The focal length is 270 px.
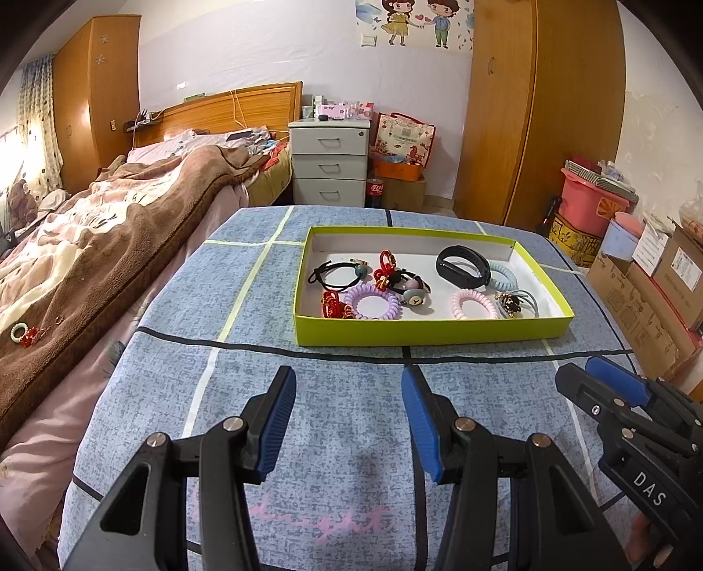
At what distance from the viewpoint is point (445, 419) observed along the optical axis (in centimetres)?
8.0

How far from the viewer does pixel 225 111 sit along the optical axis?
1.329m

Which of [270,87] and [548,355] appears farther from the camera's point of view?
[270,87]

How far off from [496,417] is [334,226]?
10.14 inches

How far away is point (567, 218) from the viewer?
31.39 inches

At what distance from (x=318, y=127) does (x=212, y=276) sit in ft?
3.749

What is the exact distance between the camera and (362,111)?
50.33 inches

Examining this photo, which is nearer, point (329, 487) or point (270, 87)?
point (329, 487)

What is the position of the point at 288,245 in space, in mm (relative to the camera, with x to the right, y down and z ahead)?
(-74, -72, 332)

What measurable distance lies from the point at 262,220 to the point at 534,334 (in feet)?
1.269

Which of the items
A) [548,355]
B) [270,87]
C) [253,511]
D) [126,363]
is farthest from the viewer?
[270,87]

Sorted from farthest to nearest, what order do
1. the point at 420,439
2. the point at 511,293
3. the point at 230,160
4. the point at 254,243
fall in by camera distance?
the point at 230,160, the point at 254,243, the point at 511,293, the point at 420,439

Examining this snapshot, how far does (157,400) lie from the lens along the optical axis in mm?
162

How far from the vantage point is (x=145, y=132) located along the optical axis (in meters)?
1.359

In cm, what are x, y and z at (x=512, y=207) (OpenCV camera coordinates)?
(69.7, -40.2, 93.4)

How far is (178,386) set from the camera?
175mm

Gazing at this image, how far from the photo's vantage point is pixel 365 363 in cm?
20.6

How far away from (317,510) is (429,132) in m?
1.718

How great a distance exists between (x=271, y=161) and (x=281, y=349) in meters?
1.204

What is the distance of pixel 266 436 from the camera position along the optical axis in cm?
7.3

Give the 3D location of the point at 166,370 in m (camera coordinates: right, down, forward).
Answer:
(-0.150, 0.057, 0.183)

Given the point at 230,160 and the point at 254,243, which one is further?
the point at 230,160

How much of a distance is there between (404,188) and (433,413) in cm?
163.7
